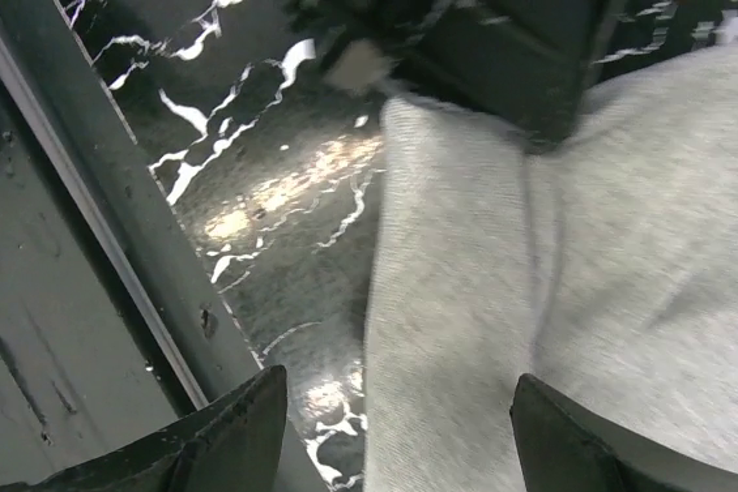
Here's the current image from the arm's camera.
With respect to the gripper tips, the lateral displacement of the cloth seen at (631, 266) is 3.1 in right.
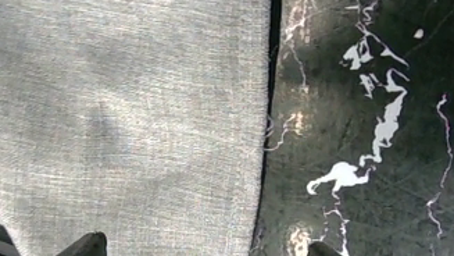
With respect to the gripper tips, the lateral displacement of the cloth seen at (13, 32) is 2.8 in left.
